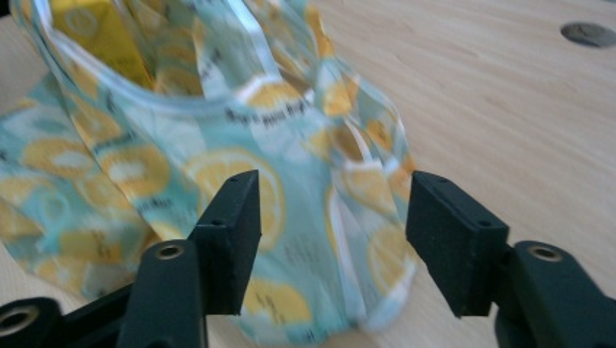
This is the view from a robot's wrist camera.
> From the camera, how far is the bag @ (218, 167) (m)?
0.146
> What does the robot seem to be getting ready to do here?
Grasp or pack a cloth bag
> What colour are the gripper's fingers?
Black
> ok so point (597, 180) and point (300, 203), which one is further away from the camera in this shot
point (597, 180)
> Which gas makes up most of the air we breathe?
Nitrogen
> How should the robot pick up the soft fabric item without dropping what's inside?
Grip it by its upper edge or straps and lift slowly, keeping the opening facing up.
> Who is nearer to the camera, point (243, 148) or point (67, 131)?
point (243, 148)
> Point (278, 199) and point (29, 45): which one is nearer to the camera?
point (278, 199)
